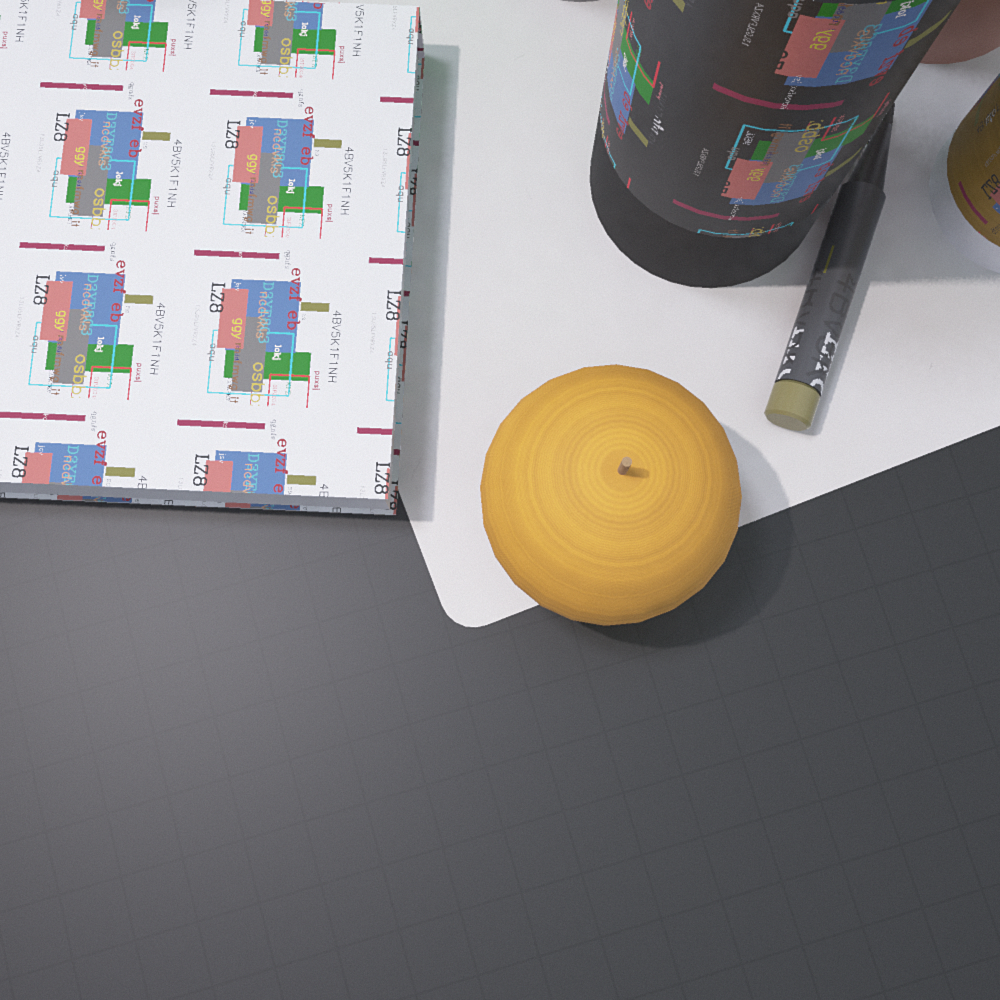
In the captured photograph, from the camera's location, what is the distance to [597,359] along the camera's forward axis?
361 mm

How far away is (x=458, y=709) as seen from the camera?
342 millimetres

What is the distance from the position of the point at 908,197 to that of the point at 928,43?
0.419 feet

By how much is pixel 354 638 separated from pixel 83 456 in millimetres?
95

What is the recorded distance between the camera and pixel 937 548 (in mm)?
351

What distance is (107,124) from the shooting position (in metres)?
0.346

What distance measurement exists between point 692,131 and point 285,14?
5.85 inches

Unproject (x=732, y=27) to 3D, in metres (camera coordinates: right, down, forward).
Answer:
(0.048, -0.098, 0.235)

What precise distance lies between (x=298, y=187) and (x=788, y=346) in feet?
0.517

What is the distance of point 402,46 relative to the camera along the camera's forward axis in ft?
1.150

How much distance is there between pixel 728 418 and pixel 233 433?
15.2 centimetres

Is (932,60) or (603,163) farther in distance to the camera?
(932,60)

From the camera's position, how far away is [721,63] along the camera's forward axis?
24.8 centimetres

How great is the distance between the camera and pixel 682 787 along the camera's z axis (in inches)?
13.30

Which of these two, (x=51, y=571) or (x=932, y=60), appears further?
(x=932, y=60)

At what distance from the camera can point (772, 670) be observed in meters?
0.344

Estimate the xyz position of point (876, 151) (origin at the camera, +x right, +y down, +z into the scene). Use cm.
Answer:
(12.0, -11.1, 36.2)

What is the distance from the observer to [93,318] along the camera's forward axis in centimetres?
33.4

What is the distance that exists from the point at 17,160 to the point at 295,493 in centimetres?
13.5

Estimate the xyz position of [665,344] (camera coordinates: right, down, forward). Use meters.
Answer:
(0.053, -0.050, 0.362)
